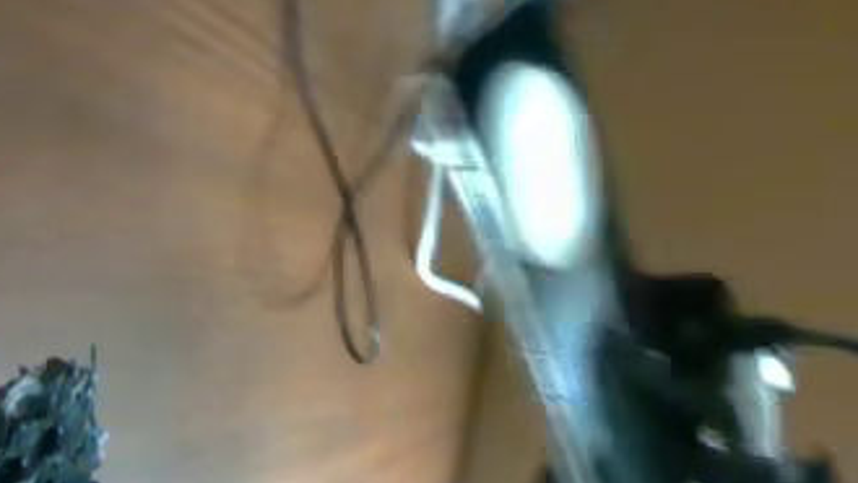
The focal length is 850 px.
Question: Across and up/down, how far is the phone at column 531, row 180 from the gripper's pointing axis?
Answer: right: 0.7 centimetres, down: 4.2 centimetres

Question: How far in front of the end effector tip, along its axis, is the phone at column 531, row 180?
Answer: around 12.8 centimetres

